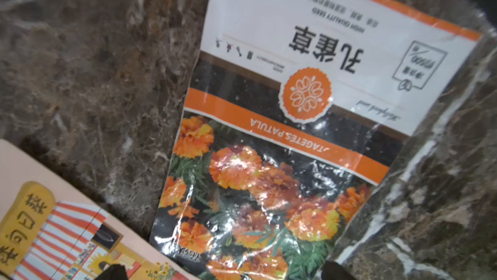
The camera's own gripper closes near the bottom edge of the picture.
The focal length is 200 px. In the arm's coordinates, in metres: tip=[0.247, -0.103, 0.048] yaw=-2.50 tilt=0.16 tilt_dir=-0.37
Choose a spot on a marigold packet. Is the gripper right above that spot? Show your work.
Marigold packet: pixel (324, 69)
Spot straight below the gripper: (229, 221)
Offset right in the picture ≈ 0.044 m
Offset up in the picture ≈ 0.084 m
Picture right, in the arm's axes = (cos(yaw), sin(yaw)) = (cos(-2.50), sin(-2.50)) = (-0.801, -0.598)
Picture up, in the arm's axes = (-sin(yaw), cos(yaw)) = (0.598, -0.801)
Move = offset right × picture right + offset up × picture up = 0.044 × (-0.801, -0.598) + 0.084 × (0.598, -0.801) = (0.015, -0.094) m
Target = tip + move = (0.247, -0.103) + (0.015, -0.094) = (0.262, -0.197) m
Distance to move = √(0.015² + (-0.094)²) = 0.095 m
Lined up (within 0.02 m)? 0.095 ≥ 0.02, so no
